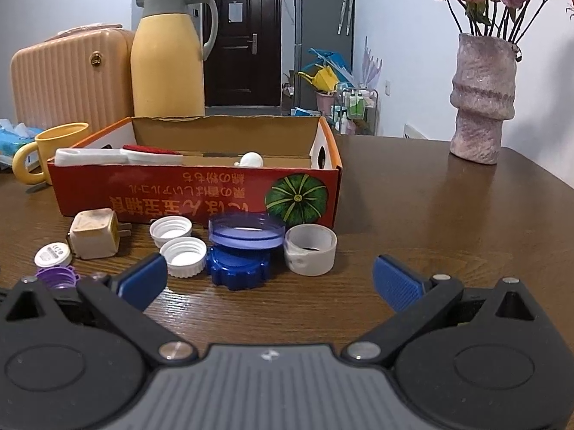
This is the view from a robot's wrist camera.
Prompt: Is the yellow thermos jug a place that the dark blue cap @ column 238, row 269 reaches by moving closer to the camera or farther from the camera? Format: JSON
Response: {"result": "farther"}

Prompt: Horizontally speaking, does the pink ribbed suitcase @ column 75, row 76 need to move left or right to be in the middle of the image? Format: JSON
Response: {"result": "right"}

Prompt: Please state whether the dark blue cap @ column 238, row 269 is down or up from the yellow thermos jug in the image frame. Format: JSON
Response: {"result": "down"}

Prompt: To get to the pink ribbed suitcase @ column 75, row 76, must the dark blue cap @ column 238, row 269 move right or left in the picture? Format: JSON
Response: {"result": "left"}

